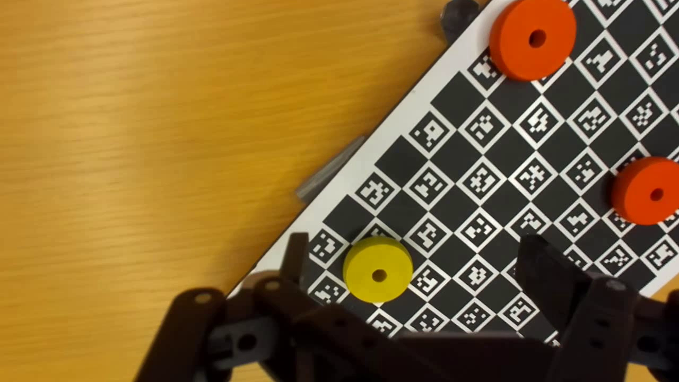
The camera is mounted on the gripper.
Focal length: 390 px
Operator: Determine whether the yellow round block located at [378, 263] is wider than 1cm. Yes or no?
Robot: Yes
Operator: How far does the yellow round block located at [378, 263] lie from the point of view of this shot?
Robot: Looking through the camera, the yellow round block located at [378, 263] is about 20.2cm away.
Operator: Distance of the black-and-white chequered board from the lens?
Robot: In camera coordinates, the black-and-white chequered board has a depth of 20.1cm.
